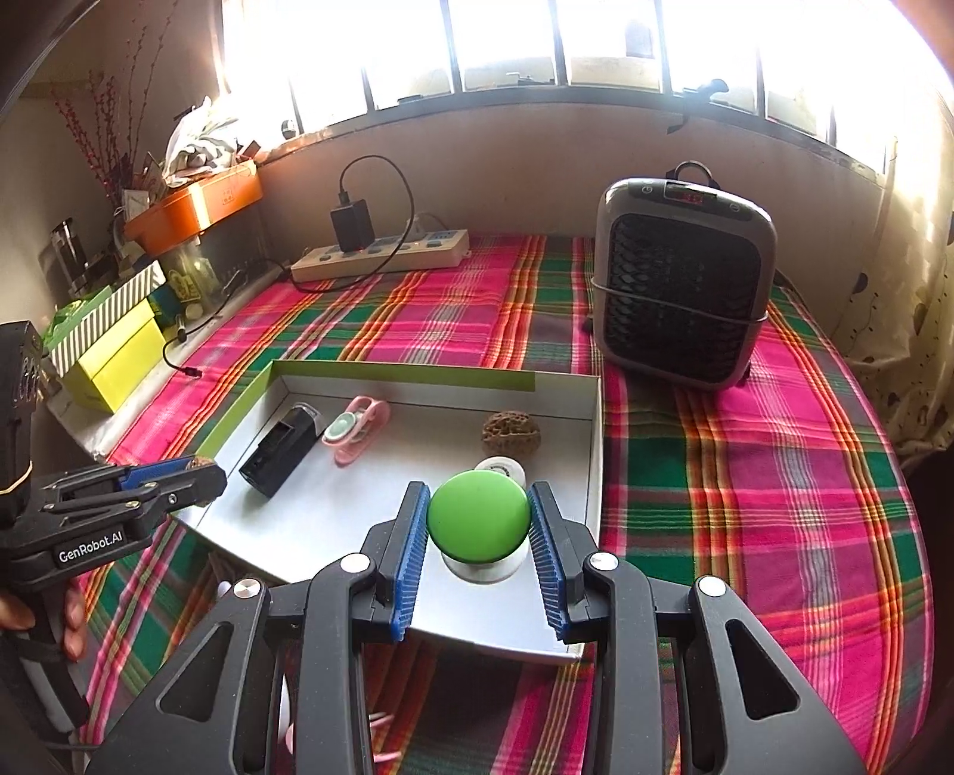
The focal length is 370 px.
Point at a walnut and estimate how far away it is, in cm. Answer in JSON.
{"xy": [511, 434], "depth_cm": 18.6}
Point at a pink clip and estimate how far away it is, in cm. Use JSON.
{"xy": [365, 415], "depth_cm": 21.7}
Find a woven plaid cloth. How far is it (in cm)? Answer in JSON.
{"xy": [770, 485], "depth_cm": 16.2}
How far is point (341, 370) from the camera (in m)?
0.244
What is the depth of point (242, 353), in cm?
34.5
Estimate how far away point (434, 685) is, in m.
0.122
